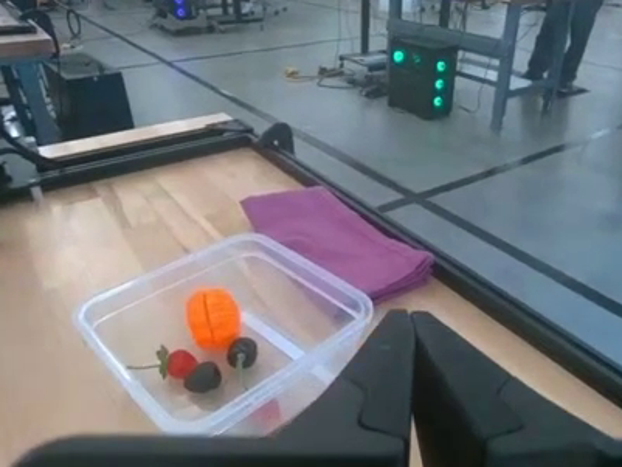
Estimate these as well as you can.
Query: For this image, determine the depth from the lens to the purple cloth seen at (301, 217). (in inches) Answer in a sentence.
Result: The purple cloth seen at (301, 217) sits 23.4 inches from the camera.
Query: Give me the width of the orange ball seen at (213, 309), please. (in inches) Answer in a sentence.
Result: For the orange ball seen at (213, 309), the width is 1.6 inches.
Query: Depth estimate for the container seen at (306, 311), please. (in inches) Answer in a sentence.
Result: Along the camera's viewing axis, the container seen at (306, 311) is 18.3 inches out.
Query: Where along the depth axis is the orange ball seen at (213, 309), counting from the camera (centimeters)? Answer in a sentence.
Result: The camera is separated from the orange ball seen at (213, 309) by 40.8 centimeters.
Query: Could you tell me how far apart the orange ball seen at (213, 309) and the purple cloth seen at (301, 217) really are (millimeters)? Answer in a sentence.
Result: distance from the orange ball seen at (213, 309) to the purple cloth seen at (301, 217) is roughly 212 millimeters
